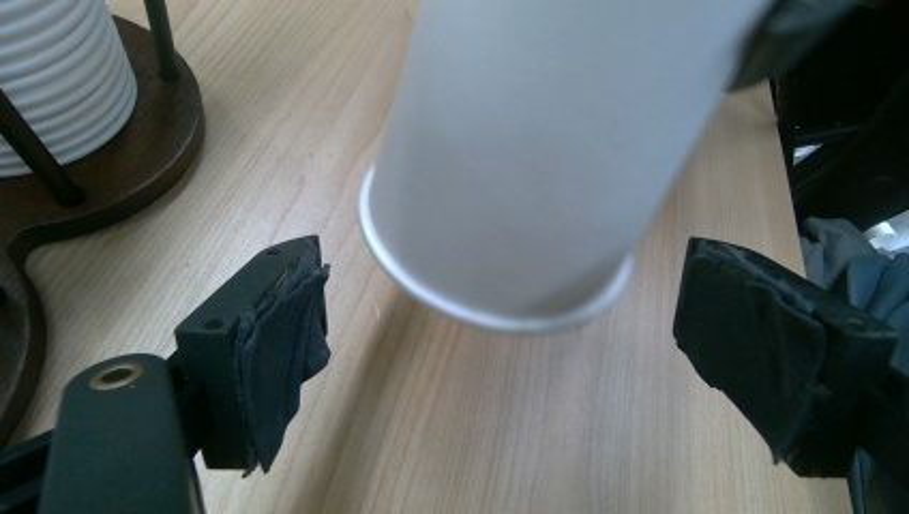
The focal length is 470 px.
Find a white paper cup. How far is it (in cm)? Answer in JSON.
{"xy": [560, 93], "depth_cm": 7.4}
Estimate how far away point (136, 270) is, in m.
0.155
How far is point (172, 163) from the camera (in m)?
0.167
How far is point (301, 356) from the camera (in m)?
0.085
